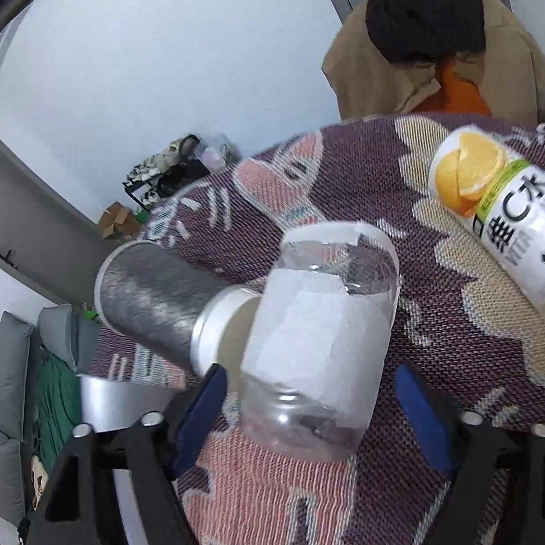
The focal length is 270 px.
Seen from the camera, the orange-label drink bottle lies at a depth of 97 millimeters.
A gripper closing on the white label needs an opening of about 61 millimeters.
